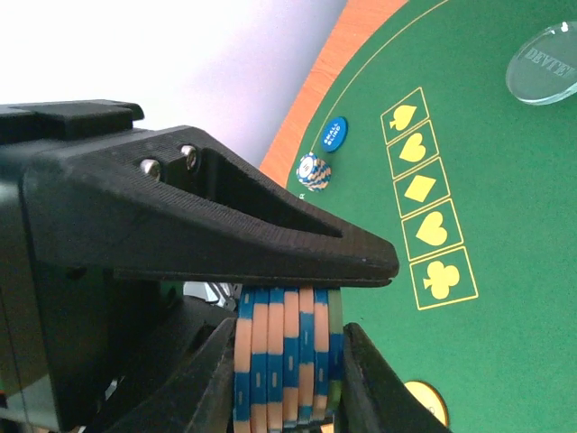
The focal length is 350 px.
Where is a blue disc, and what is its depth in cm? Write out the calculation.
Location: (334, 135)
Opposite edges: (325, 149), (343, 118)
Span in pixels = sqrt((343 - 325)^2 + (149 - 118)^2) = 36 px
Actual span: about 4.7 cm
Distance = focal length * actual span / span in pixels = 350 * 4.7 / 36 = 45.7 cm
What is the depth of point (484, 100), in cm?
30.7
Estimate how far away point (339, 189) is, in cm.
44.0
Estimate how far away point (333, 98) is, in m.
0.50
